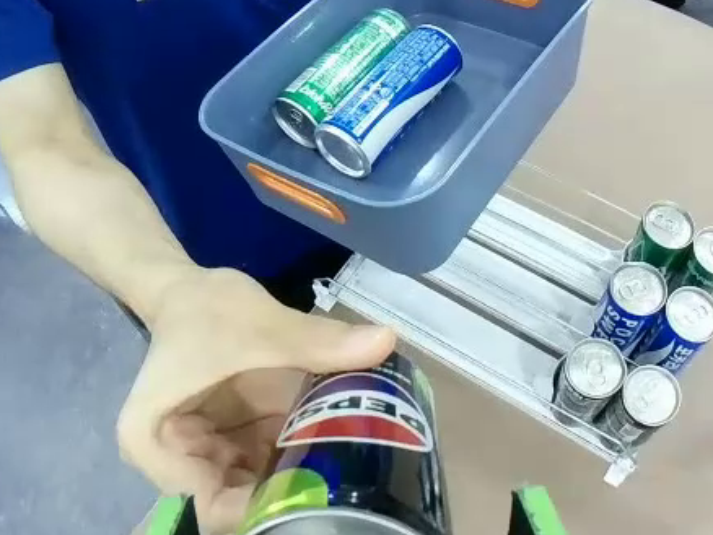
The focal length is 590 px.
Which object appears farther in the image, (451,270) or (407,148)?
(451,270)

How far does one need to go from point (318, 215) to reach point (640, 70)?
62.5 centimetres

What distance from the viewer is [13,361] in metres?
1.736

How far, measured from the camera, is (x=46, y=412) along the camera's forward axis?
1.621 m

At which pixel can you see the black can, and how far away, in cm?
(345, 519), 11.2 cm

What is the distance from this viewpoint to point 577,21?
0.384m

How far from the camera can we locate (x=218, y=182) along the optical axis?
59.6 cm

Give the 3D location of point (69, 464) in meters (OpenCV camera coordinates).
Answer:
(-0.855, 0.568, 1.525)

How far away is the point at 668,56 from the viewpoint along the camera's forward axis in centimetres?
77.3

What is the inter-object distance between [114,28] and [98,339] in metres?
1.497

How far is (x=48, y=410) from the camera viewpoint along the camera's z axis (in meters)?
1.623

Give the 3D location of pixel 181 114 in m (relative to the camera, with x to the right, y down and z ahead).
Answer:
(-0.159, -0.142, 0.511)

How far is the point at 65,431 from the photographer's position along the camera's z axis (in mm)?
1579

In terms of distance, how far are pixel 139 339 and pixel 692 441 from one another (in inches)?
61.53

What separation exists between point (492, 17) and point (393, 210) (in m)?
0.270

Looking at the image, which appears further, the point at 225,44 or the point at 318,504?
the point at 225,44

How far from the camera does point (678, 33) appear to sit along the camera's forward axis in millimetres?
797

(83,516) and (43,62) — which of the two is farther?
(83,516)
